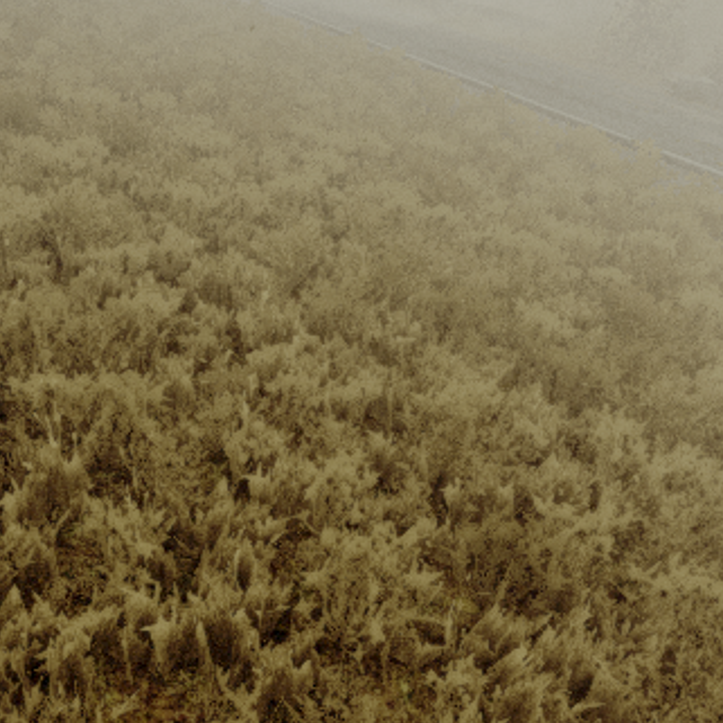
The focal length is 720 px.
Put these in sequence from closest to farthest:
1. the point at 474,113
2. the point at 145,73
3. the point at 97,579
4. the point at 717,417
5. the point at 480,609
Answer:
the point at 97,579 < the point at 480,609 < the point at 717,417 < the point at 145,73 < the point at 474,113

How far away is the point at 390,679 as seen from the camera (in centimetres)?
382

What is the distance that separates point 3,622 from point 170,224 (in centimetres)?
431

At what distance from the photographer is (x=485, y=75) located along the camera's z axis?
61.4 feet

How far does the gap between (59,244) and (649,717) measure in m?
5.49

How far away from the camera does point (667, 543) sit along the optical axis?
4.69 m

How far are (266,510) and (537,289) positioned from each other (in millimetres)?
4352

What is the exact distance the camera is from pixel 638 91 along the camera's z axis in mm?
21000

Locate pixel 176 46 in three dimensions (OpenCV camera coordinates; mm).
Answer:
(-3957, -6704, 14506)

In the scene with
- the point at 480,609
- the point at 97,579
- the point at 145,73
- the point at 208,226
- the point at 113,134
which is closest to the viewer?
the point at 97,579

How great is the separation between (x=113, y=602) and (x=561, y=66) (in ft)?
76.1

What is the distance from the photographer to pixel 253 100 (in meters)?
11.6

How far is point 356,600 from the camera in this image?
151 inches

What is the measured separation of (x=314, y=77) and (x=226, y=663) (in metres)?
14.0

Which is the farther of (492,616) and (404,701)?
(492,616)

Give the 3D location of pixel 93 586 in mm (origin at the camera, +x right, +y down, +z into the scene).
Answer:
(-1376, 1129, 3619)

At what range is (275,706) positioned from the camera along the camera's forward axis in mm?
3543

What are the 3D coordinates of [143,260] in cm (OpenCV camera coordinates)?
(-199, -93, 627)

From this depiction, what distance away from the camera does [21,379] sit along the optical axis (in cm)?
440

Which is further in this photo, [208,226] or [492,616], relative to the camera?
[208,226]

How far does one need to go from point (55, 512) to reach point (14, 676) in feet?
3.32

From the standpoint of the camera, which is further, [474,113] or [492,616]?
[474,113]

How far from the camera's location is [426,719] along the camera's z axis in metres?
3.49
